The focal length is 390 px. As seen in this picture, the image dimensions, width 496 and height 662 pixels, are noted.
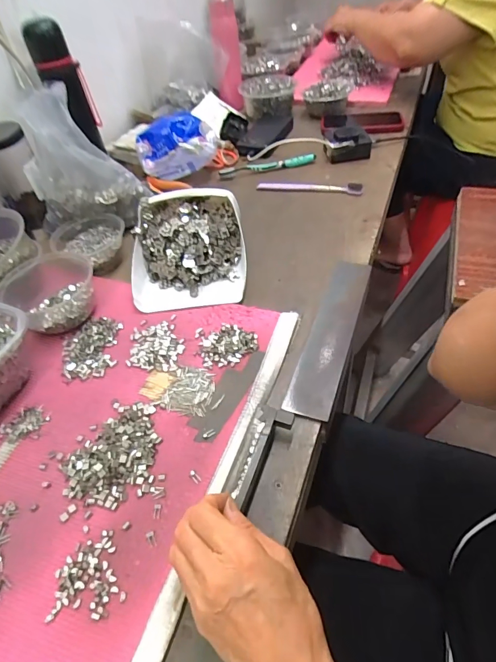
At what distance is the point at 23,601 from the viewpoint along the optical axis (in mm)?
312

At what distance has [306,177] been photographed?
2.341 feet

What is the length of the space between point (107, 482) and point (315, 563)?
0.30 m

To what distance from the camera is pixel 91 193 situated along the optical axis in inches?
23.67

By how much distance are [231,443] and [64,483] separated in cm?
16.1

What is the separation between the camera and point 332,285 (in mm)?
517

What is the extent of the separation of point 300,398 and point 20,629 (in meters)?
0.30

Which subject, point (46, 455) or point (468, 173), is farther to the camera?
point (468, 173)

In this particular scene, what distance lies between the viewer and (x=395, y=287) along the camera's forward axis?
1.37 metres

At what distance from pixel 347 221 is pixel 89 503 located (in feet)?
1.68

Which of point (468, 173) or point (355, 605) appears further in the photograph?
point (468, 173)

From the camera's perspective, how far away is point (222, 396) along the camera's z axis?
42.1 cm

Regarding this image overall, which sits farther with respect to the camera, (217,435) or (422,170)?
(422,170)

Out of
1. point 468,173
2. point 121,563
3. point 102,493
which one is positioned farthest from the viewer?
point 468,173

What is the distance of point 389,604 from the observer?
0.45 meters

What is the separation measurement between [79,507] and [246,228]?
44.2 centimetres

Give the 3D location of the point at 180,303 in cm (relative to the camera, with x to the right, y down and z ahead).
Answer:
(-9.0, -3.7, 52.2)

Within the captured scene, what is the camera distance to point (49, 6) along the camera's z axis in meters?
0.85

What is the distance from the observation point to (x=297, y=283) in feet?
1.75

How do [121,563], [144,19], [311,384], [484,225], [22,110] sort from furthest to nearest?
1. [144,19]
2. [484,225]
3. [22,110]
4. [311,384]
5. [121,563]

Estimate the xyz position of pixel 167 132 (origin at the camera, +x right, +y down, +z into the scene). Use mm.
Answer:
(-140, -345, 686)

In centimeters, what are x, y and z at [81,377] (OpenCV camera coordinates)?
(-19.3, 5.4, 45.4)

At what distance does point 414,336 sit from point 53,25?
100.3 centimetres
